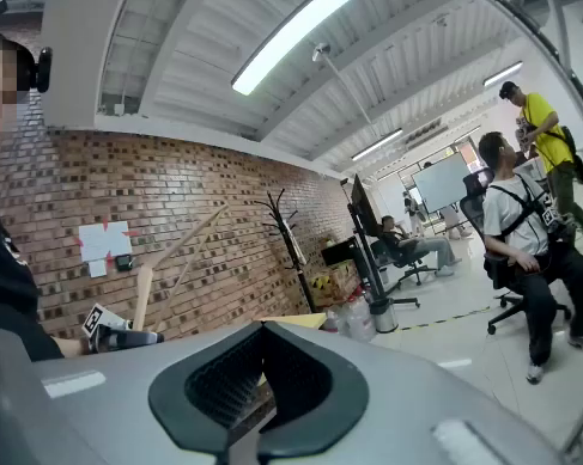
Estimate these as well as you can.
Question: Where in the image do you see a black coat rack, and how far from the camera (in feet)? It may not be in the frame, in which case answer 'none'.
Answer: x=284, y=230, 5.0 feet

